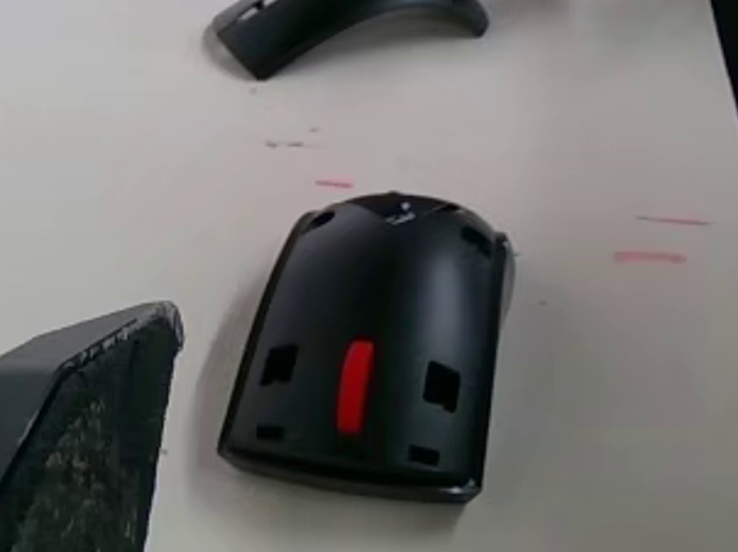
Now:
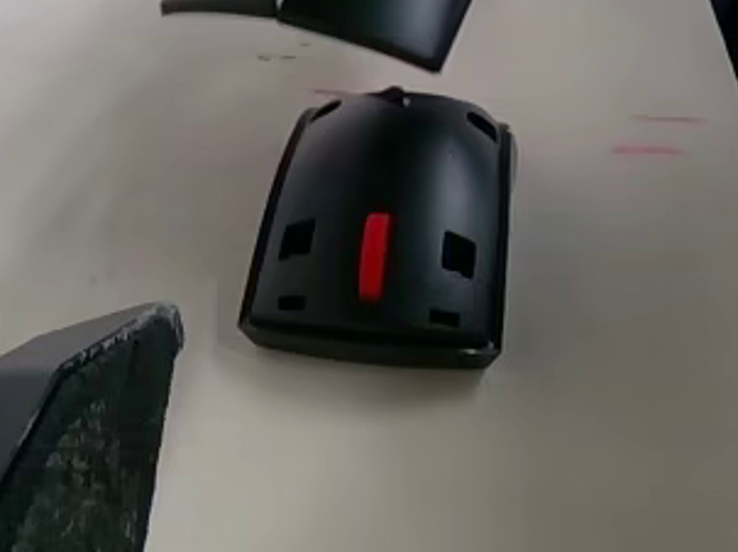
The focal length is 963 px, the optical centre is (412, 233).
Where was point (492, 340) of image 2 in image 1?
[472, 478]
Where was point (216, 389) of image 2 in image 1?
[193, 517]
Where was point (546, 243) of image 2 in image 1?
[540, 359]
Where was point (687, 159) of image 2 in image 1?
[693, 268]
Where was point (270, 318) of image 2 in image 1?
[248, 447]
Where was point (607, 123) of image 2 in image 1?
[613, 225]
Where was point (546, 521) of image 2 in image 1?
out of view
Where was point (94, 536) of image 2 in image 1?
on the gripper
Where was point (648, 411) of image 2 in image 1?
out of view
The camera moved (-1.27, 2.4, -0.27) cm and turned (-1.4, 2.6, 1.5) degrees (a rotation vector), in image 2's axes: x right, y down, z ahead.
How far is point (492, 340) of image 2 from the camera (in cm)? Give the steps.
Same point in image 1: (472, 478)
Lens distortion: small
Corrected for the turn = (472, 478) rotated by (1.4, -2.6, -1.5) degrees = (434, 452)
Disparity in y = 452 - 340 = 112 px
Pixels from centre = 452 - 233 = 219 px
Depth = (focal length × move down - pixels from centre × move ahead) / disparity = (963 × 2.4 - 219 × (-0.27)) / 112 = (2311.2 - (-59.13)) / 112 = 2370.33 / 112 = 21.2 cm
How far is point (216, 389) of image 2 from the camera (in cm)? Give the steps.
Same point in image 1: (193, 517)
Lens distortion: small
Corrected for the turn = (193, 517) rotated by (1.4, -2.6, -1.5) degrees = (156, 501)
Disparity in y = 501 - 389 = 112 px
Pixels from centre = 501 - 233 = 268 px
Depth = (focal length × move down - pixels from centre × move ahead) / disparity = (963 × 2.4 - 268 × (-0.27)) / 112 = (2311.2 - (-72.36)) / 112 = 2383.56 / 112 = 21.3 cm
